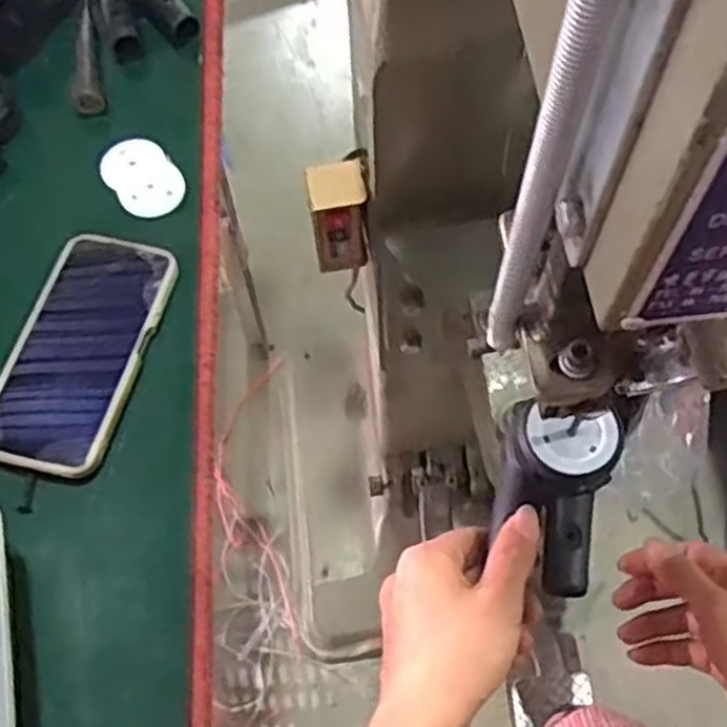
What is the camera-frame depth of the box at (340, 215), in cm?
76.2
